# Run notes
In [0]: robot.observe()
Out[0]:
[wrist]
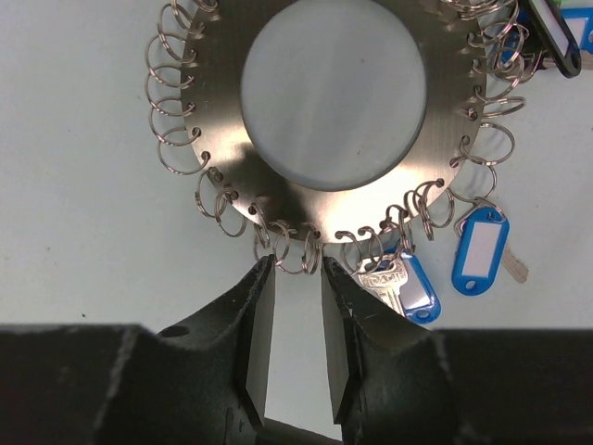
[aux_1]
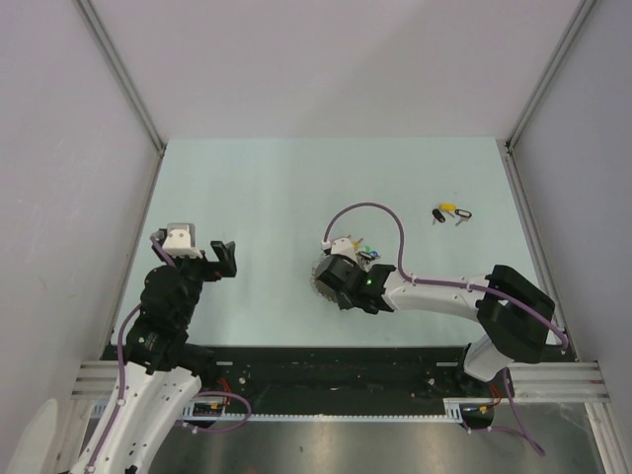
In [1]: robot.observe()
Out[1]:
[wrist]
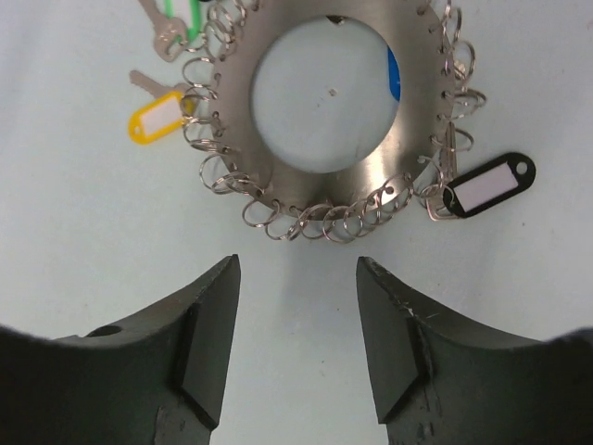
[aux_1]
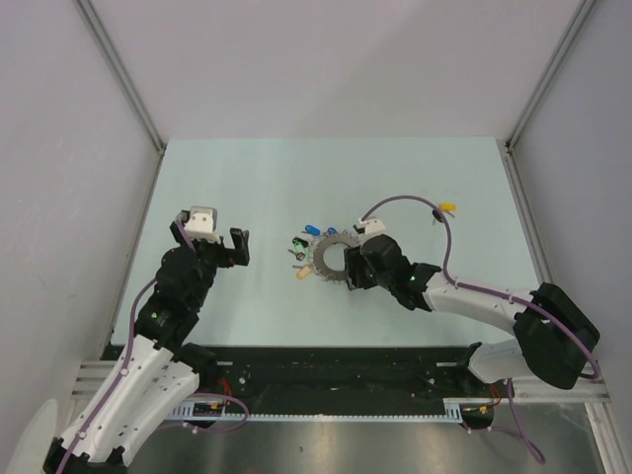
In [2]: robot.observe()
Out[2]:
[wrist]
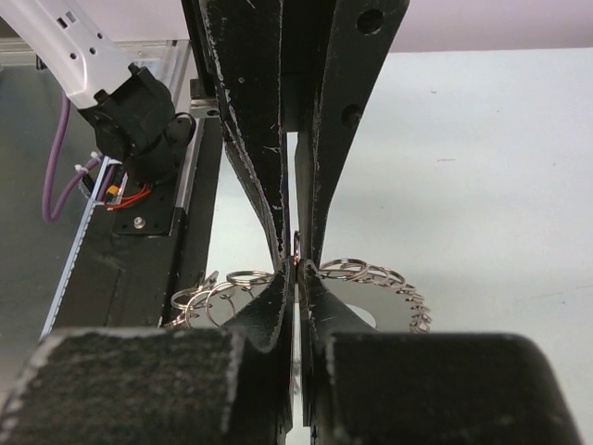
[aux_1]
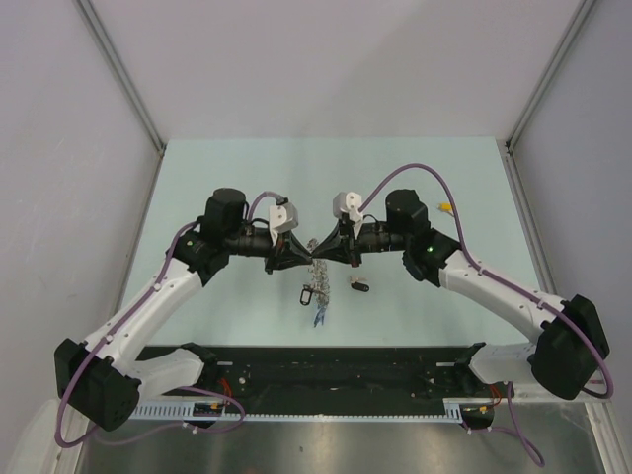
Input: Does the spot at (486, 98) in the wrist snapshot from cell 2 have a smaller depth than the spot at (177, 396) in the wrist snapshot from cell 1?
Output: nope
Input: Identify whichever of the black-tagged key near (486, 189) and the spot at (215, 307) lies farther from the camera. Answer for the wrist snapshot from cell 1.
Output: the black-tagged key near (486, 189)
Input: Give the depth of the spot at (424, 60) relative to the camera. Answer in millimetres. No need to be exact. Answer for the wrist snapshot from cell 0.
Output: 167mm
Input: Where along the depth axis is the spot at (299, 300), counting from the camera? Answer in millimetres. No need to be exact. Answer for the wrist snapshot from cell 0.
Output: 202mm
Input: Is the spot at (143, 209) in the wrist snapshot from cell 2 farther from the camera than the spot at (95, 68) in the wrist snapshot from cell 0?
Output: yep
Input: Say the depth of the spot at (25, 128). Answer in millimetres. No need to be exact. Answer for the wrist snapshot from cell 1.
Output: 261mm
